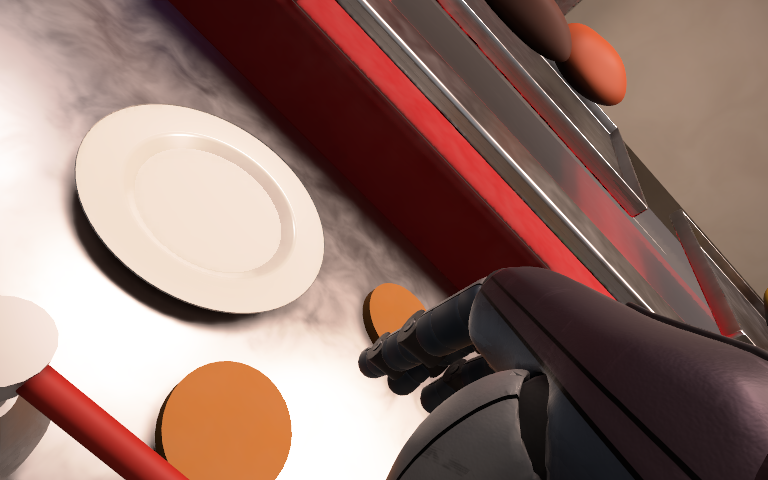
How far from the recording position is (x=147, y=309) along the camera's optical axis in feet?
1.280

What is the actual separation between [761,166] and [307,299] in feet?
10.819

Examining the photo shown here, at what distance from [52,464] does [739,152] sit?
347.6 cm

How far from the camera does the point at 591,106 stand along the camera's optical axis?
1336mm

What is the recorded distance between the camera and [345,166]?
2.509 feet

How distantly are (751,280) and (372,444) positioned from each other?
362.6cm

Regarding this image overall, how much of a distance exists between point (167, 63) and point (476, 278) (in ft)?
1.810

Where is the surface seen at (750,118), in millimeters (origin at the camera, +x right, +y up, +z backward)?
(2108, 699, -2691)

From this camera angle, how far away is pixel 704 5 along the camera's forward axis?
251.2 centimetres

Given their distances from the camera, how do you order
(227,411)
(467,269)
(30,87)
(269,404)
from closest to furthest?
(227,411) → (269,404) → (30,87) → (467,269)

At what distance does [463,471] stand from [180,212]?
0.448 meters

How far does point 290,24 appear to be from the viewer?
2.231 ft

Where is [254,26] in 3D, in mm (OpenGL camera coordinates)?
(-193, 319, -698)

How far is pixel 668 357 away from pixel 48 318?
0.847 ft

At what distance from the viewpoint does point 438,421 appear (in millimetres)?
79

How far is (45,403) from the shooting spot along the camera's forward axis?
210mm

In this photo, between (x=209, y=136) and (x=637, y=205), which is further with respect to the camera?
(x=637, y=205)

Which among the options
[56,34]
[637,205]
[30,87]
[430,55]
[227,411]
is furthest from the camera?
[637,205]

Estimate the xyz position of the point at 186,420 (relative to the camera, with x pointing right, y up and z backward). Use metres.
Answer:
(-0.147, -0.135, -0.349)

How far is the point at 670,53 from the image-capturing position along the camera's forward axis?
266.1cm

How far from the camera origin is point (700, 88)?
8.847 feet

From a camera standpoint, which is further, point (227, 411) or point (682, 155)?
point (682, 155)

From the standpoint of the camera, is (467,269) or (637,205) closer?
(467,269)
